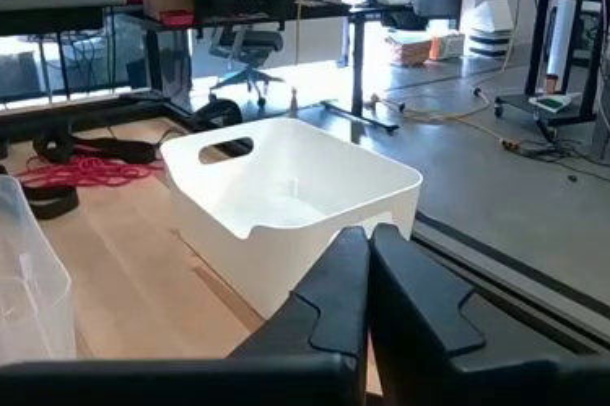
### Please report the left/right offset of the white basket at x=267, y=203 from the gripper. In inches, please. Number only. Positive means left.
2.6

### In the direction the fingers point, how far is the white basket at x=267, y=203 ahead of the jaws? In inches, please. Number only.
14.6

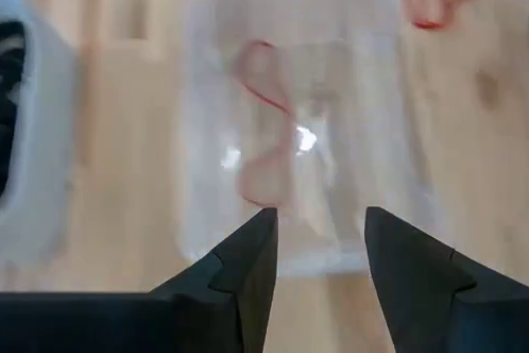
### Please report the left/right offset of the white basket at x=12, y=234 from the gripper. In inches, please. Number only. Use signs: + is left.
7.1

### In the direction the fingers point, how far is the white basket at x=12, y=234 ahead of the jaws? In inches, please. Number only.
3.2

